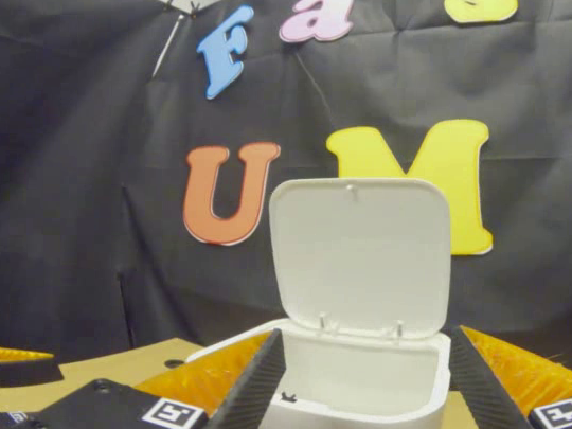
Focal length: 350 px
Which of the spot at (435, 261) or the spot at (258, 78) is the shorter distance from the camera? Use a full sentence. Answer: In the comparison between the spot at (435, 261) and the spot at (258, 78), the closer to the camera is the spot at (435, 261).
Determine the distance from the spot at (128, 325) to the spot at (245, 137). Use mm. Use a full sentence. Answer: The vector from the spot at (128, 325) to the spot at (245, 137) has a length of 859 millimeters.
How far does the spot at (396, 235) lie from the point of view of this shot in mm? Tell me briefly. Answer: The depth of the spot at (396, 235) is 330 millimeters.
The spot at (128, 325) — depth in mm? Use a full sentence. Answer: By my estimate, the spot at (128, 325) is 1073 millimeters from the camera.
What's the camera's distance to the spot at (559, 152) in mm? Use a full sentence. Answer: Measured from the camera, the spot at (559, 152) is 465 millimeters away.
Is the spot at (541, 146) more remote from the camera than the spot at (245, 137)? Answer: No.
